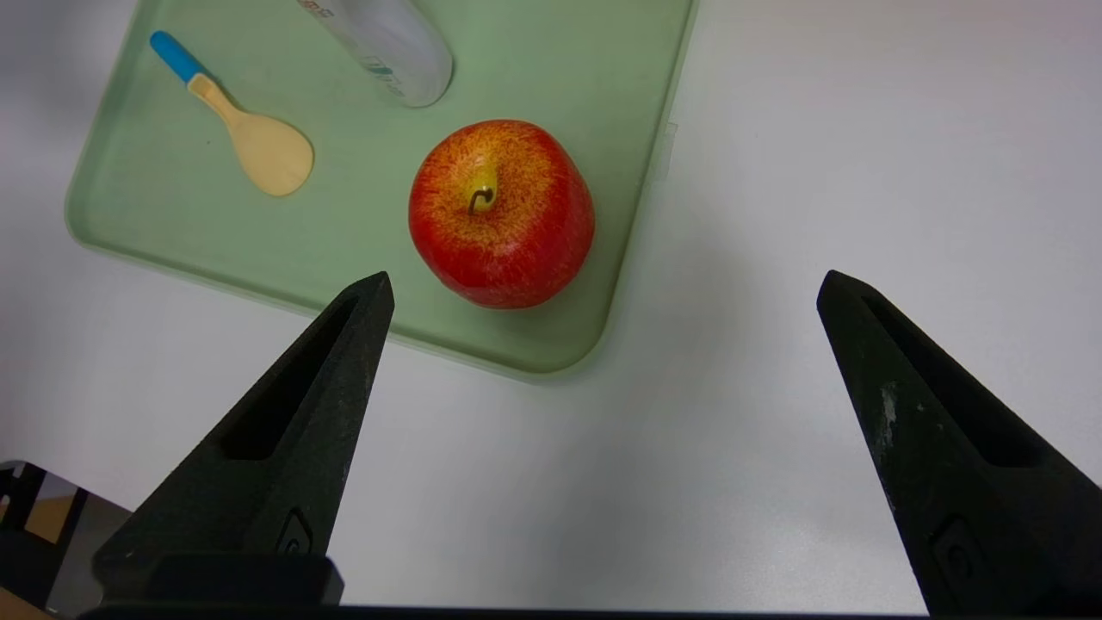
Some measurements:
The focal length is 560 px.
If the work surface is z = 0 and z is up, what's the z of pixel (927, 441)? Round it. 7 in
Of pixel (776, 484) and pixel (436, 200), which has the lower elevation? Pixel (776, 484)
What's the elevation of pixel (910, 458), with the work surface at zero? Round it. 7 in
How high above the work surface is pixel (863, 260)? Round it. 0 in
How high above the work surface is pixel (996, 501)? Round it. 7 in
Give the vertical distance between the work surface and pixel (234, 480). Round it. 8 in
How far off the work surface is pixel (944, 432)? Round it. 7 in
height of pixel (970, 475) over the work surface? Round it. 7 in
